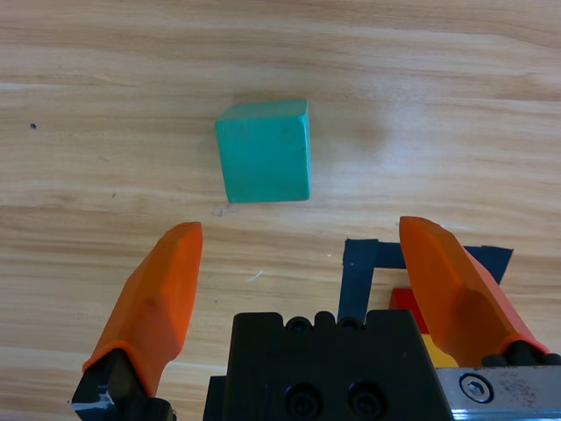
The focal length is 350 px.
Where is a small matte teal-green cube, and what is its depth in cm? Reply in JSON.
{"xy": [264, 136], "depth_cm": 15.0}
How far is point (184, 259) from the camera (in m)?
0.118
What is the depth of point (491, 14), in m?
0.156
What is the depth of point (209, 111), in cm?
18.8
